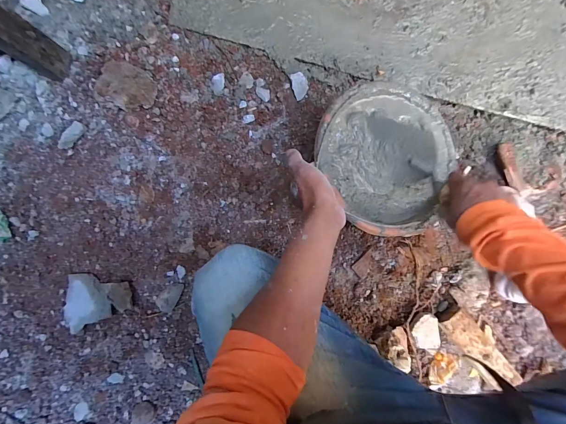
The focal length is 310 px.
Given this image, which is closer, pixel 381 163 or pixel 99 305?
pixel 381 163

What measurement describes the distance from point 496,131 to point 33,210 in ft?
3.302

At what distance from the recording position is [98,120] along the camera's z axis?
2.065 feet

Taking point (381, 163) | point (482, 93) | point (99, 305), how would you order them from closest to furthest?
point (381, 163) < point (99, 305) < point (482, 93)

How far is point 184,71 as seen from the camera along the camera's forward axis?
63.2cm

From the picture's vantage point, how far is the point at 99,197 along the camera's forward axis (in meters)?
0.626

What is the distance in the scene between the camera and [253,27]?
0.630 m

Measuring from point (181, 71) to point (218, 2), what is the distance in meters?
0.156

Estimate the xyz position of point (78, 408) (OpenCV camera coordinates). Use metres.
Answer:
(-0.402, 0.388, 0.607)

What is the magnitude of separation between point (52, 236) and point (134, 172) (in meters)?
0.207

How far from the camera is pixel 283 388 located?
29.1 cm

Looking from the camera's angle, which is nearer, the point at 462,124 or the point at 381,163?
the point at 381,163

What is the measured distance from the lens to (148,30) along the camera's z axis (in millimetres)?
629

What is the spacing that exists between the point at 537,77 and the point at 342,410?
0.782m

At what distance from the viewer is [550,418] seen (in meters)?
0.327

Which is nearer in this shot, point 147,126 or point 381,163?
point 381,163

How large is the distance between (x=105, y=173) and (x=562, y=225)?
101.4cm

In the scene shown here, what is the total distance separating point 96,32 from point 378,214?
666 mm

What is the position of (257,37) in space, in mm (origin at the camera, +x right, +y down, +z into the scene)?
(-52, -359, 633)

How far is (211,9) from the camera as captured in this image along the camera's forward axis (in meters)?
0.624

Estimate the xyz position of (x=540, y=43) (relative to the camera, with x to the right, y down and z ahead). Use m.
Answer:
(0.562, -0.366, 0.657)

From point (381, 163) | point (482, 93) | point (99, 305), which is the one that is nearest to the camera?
point (381, 163)

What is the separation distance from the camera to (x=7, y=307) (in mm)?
614
